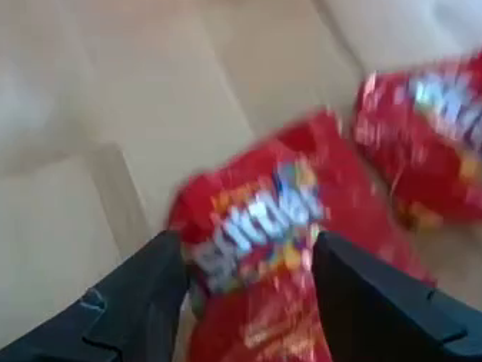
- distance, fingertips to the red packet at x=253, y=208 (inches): 1.0
